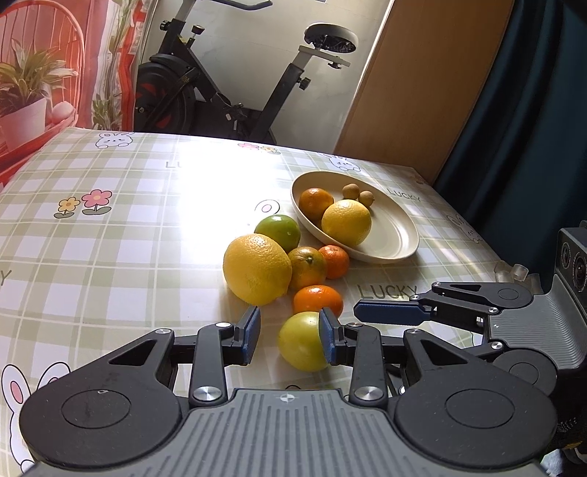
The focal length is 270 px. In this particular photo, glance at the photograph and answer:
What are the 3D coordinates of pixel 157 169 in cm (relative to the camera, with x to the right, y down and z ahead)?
(-18.5, -11.2, 35.1)

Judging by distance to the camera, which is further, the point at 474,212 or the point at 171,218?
the point at 474,212

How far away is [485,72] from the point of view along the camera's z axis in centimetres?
47.4

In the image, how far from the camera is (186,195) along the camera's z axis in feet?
1.069

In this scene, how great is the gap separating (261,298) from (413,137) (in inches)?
26.49

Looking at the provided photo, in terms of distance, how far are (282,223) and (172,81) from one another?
3.527 feet

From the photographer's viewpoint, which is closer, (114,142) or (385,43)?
(114,142)

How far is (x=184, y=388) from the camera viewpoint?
16.6cm

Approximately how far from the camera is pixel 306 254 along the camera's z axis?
0.243 m

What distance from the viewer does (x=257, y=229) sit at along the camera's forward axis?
26.5cm

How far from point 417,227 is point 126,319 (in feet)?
1.456

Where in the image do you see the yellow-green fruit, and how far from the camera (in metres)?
(301, 343), 0.175 metres

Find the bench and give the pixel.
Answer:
(110, 257)

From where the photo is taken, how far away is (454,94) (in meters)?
0.549

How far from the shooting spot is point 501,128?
502 millimetres

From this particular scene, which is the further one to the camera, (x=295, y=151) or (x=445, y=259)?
(x=295, y=151)

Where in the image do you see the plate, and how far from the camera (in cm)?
(400, 235), 38.1 cm

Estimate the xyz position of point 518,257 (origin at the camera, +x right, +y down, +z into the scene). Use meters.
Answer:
(0.517, 0.022, 0.452)

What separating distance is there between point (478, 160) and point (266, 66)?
41.61 inches

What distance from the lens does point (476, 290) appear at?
172mm
